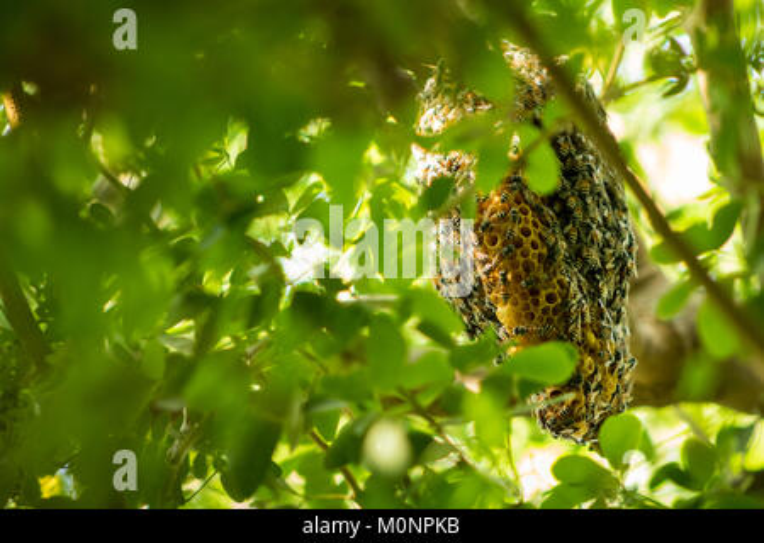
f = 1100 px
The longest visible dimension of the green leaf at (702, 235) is 3.7 cm.
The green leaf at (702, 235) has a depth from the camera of 42.2 cm.
